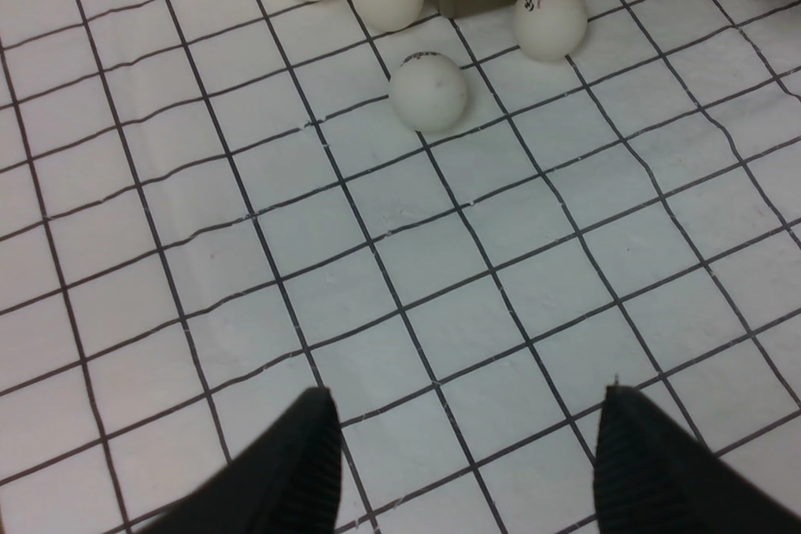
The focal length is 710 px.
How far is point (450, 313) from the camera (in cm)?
33.8
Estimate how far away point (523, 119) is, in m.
0.382
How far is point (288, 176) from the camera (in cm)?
36.8
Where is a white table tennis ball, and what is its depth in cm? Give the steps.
Position in the image: (552, 16)
Opposite edges: (514, 21), (587, 21)
Size in the image = 587 - 514 = 73 px
Real size ≈ 3.8 cm
Depth = focal length × real size / size in the image = 710 × 3.8 / 73 = 37.0 cm
